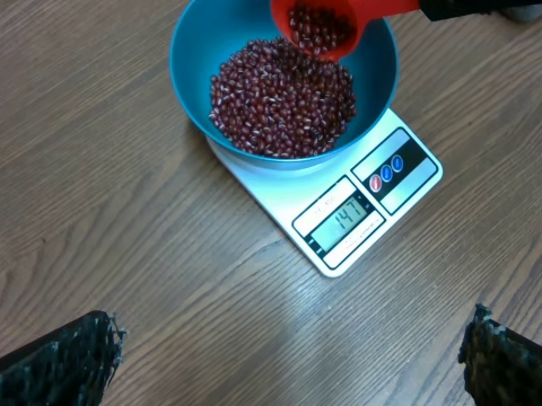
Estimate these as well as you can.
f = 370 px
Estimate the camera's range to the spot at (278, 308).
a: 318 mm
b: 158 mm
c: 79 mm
a

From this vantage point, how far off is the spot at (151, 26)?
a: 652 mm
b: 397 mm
b

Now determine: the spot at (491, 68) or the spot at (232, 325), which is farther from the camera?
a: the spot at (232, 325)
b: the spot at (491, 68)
b

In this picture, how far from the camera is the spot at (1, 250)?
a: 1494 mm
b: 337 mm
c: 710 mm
b

